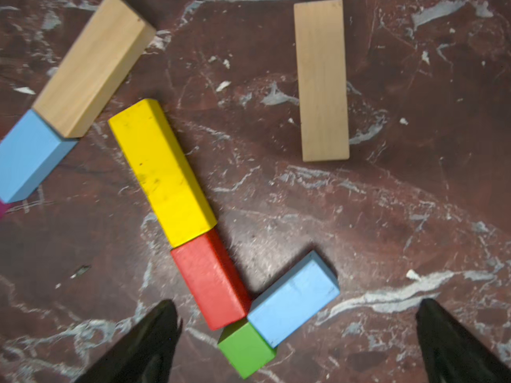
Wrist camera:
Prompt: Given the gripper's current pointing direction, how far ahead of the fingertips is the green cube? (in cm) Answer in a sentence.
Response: To be level with the green cube, the gripper must still advance 4.8 centimeters.

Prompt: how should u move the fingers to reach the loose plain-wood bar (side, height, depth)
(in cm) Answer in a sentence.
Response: The end effector reaches the loose plain-wood bar with its fingertips after moving 1.5 centimeters to the right, 5.5 centimeters up and 10.6 centimeters forward.

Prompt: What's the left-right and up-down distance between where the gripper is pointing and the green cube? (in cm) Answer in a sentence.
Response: The sideways and vertical offset from the gripper's axis to the green cube is 3.5 centimeters to the left and 10.4 centimeters down.

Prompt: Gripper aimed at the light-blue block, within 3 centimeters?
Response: No

